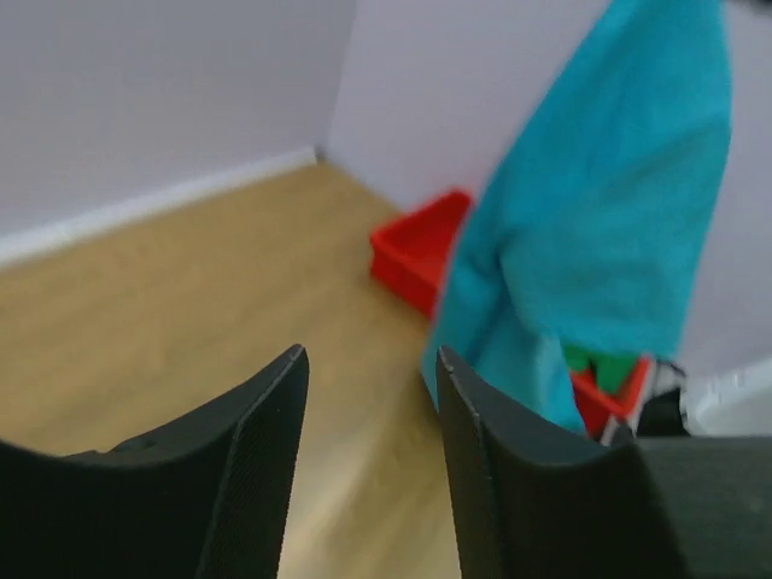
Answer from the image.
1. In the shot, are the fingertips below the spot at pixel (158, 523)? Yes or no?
no
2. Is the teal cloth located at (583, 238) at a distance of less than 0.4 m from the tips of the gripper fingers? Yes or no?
yes
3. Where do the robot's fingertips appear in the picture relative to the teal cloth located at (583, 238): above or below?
below
